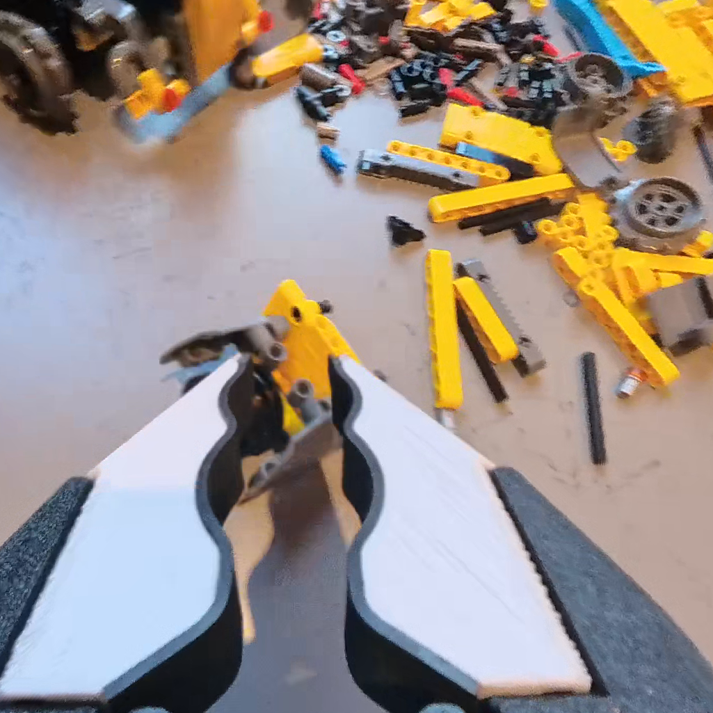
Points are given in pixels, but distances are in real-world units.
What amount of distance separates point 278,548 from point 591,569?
124 mm

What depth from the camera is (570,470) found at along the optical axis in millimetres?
219

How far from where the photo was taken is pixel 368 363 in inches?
8.75

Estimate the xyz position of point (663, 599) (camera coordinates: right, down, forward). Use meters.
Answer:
(0.107, 0.088, 0.203)

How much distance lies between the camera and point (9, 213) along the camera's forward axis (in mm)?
219

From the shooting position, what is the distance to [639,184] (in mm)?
274

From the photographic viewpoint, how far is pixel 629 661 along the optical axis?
66 mm

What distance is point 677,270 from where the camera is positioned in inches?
10.49

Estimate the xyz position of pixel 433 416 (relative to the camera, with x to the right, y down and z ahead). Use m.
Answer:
(0.028, 0.025, 0.218)

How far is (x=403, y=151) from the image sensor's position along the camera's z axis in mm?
266

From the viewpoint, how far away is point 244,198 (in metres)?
0.247

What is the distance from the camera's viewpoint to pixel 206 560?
0.074 metres

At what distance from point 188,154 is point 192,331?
0.291ft

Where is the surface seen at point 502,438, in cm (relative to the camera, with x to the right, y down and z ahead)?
(5.4, 3.3, 21.9)
